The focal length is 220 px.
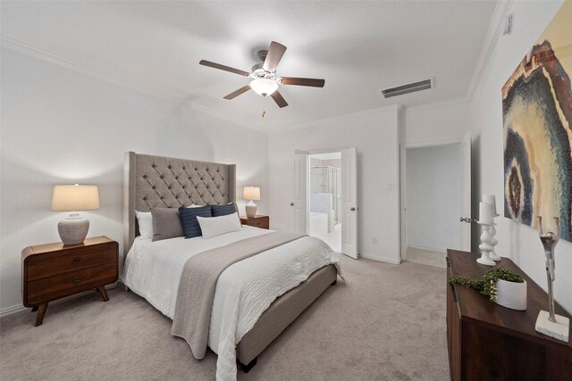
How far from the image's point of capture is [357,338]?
1.87 meters

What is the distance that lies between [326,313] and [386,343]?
58 centimetres

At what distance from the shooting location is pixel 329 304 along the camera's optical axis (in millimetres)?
2398

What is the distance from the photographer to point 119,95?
9.38ft

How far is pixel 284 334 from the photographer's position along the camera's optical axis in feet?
6.32

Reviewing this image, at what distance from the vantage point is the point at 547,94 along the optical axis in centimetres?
103

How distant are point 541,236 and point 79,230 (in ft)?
11.1

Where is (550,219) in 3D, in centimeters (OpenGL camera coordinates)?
(119, -13, -100)

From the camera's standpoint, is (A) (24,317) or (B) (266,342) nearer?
(B) (266,342)

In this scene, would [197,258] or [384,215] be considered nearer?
[197,258]

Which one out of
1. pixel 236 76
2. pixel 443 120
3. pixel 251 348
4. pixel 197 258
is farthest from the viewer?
pixel 443 120

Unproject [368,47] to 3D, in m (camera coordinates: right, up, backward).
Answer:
(0.81, 1.41, -2.20)

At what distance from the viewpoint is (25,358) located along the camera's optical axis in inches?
64.3

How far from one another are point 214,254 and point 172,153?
210 centimetres

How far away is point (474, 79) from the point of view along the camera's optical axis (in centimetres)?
276

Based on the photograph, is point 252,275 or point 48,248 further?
point 48,248

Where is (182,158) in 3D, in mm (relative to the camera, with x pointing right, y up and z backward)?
(-1631, 508, -3527)

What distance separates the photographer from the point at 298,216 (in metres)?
4.82

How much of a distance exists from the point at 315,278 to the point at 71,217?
263 cm

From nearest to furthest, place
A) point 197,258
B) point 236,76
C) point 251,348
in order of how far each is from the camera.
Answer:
point 251,348 < point 197,258 < point 236,76

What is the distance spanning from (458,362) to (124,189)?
343cm

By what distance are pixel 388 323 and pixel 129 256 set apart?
9.53ft

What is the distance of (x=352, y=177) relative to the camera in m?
3.99
